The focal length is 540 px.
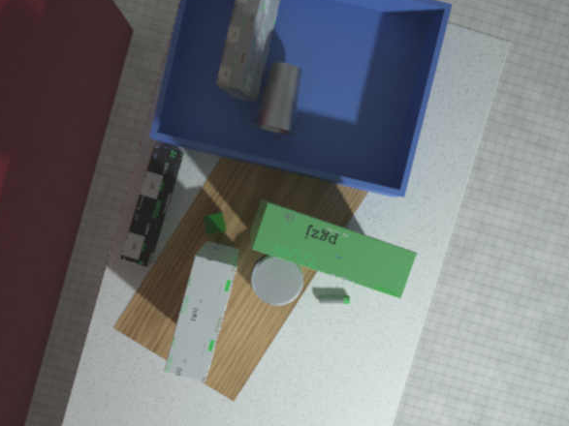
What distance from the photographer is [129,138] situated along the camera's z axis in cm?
160.4

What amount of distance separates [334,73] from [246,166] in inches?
8.30

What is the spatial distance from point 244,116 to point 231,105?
0.029 meters

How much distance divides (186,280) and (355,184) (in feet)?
1.049

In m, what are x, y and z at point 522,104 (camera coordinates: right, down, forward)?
(0.728, -0.333, 1.685)

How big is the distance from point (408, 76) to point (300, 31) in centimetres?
19.3

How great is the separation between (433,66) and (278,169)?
28.6 cm

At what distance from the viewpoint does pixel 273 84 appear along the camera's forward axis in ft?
2.719

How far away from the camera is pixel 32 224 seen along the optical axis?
48.21 inches

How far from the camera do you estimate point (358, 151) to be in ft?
2.954

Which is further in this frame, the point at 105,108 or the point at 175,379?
the point at 105,108

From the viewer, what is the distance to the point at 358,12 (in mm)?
892

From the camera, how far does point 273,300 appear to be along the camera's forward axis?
0.867 m

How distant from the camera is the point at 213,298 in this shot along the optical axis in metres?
0.682

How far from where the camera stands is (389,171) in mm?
905

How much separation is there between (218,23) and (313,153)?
0.861 ft

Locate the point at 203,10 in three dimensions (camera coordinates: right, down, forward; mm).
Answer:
(-133, -331, 874)

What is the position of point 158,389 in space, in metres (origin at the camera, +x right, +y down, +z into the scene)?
(-0.213, 0.300, 0.894)

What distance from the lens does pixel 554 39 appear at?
1.685m
